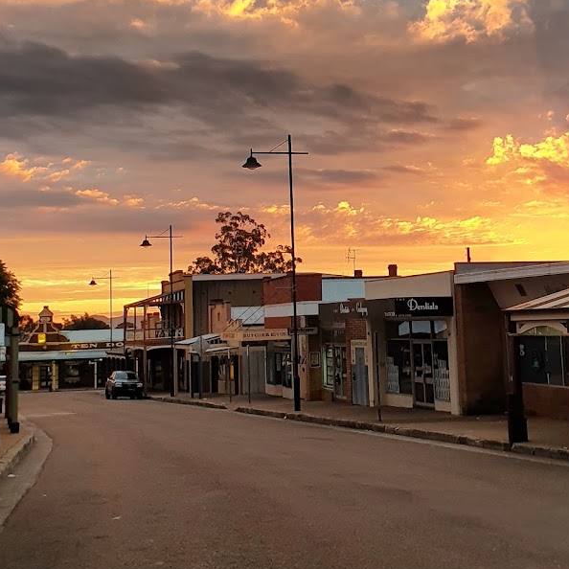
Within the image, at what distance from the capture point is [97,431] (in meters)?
29.9

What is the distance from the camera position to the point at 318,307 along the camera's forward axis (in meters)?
41.3

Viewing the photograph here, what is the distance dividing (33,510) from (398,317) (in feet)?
69.2

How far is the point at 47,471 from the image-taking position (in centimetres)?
1895

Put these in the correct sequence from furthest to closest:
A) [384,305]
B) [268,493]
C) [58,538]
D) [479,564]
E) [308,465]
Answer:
[384,305] → [308,465] → [268,493] → [58,538] → [479,564]

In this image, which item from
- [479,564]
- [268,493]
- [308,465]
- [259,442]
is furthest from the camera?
[259,442]

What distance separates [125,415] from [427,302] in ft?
50.2

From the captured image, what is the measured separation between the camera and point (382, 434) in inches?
1003

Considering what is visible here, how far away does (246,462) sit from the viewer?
18.2 m

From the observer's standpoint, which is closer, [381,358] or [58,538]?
[58,538]

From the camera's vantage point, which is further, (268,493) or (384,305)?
(384,305)

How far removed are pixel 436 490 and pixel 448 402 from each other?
16.2 metres

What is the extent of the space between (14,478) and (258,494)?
6.42m

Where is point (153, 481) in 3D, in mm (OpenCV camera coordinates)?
(-2063, 3111, 15873)

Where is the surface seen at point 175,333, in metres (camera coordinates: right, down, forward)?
(-8.30, 3.74, 75.72)

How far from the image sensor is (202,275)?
7169cm

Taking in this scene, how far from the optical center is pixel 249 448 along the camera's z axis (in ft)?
69.7

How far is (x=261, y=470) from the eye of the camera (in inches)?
657

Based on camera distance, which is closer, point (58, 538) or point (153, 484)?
point (58, 538)

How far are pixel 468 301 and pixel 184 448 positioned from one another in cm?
1089

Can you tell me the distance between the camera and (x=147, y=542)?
10.5 metres

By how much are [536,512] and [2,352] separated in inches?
684

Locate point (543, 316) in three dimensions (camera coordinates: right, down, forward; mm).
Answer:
(5037, 626, 18772)
